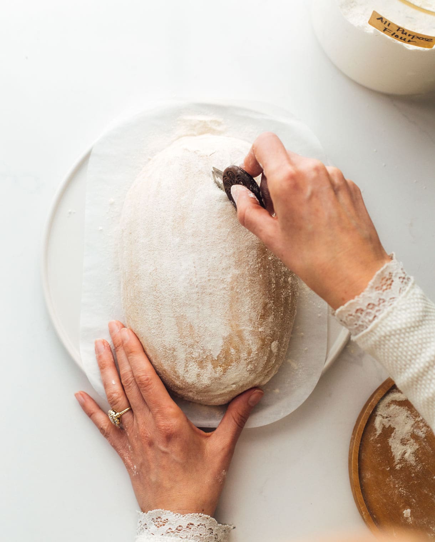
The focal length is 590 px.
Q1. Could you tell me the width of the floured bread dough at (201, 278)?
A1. 135 millimeters

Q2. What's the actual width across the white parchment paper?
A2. 258 millimeters

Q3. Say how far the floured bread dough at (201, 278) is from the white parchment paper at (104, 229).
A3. 121 millimeters

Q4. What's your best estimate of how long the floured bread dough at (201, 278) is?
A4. 219 millimeters

